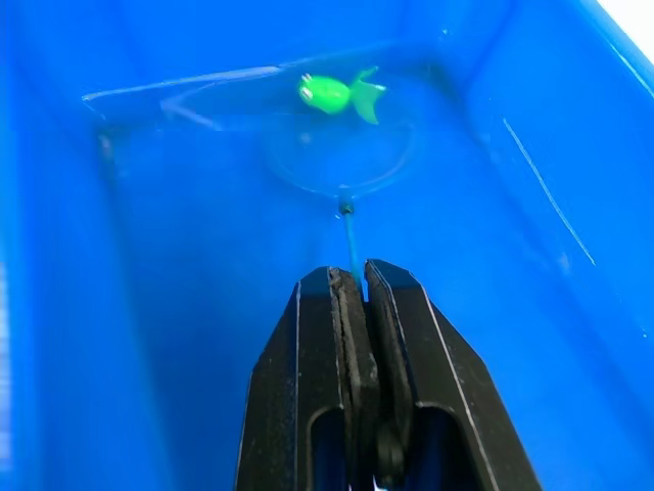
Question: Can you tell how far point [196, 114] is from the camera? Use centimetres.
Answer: 17.5 centimetres.

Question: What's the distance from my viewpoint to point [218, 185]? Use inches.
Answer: 6.4 inches.

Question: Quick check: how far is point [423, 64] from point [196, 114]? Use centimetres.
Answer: 11.1 centimetres.

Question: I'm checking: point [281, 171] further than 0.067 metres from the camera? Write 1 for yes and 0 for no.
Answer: 1

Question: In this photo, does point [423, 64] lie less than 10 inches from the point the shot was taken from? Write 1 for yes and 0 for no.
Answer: 1

